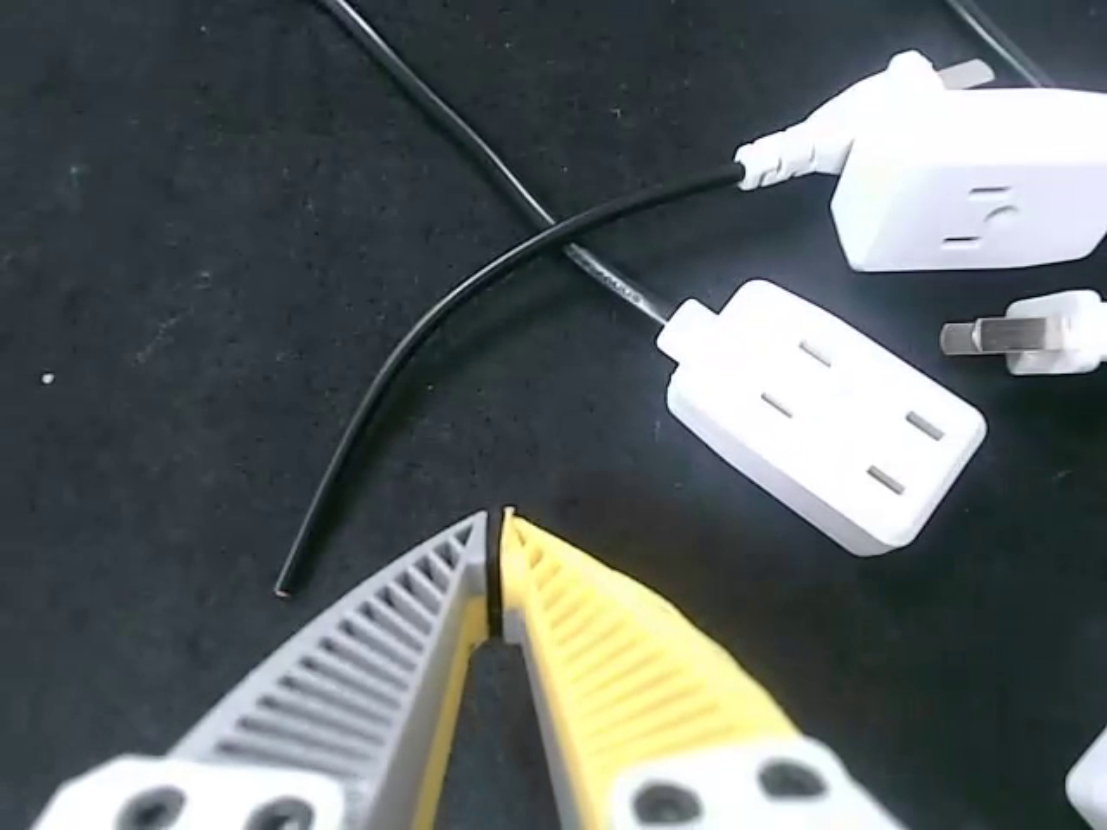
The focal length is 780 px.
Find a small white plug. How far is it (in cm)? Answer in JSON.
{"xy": [1055, 332], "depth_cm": 14.1}
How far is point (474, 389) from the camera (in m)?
0.162
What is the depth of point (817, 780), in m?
0.074
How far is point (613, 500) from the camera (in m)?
0.155
